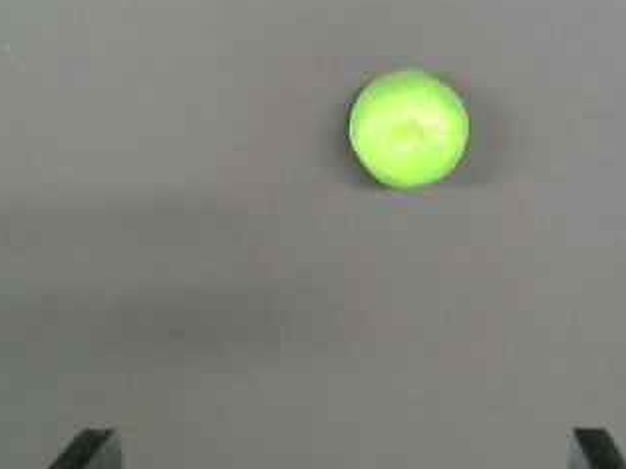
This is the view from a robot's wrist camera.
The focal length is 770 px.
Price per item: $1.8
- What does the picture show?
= A bright green, round, apple-like object sits on a plain grey surface, with two dark gripper tips at the bottom corners.
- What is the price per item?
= The price per item is $1.8.
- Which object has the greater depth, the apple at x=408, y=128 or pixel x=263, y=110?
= pixel x=263, y=110
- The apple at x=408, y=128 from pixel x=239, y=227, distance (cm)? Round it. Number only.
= 16
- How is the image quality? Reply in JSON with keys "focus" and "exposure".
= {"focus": "soft", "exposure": "bright highlights on the object"}
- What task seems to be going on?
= The gripper may be about to pick something up, though it isn't holding anything yet.
